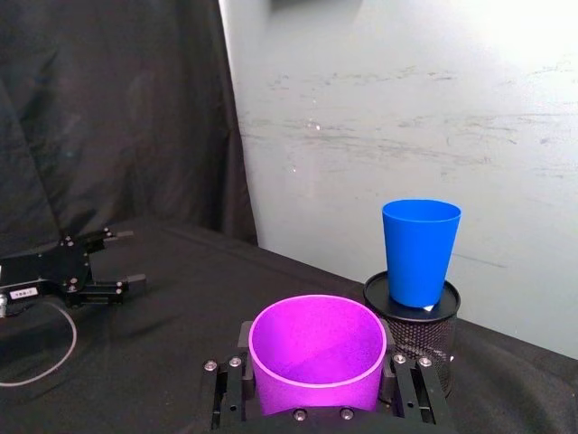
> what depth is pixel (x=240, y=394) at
about 12.6 centimetres
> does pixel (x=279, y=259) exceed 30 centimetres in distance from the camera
yes
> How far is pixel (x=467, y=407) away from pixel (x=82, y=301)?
about 38.2 centimetres
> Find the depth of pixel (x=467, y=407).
about 31.5 centimetres
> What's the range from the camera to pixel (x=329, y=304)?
about 16.0 centimetres
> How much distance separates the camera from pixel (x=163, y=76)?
about 82.3 centimetres
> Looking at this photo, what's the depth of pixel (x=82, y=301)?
about 36.1 centimetres
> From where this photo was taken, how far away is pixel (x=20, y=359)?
about 40.9 centimetres
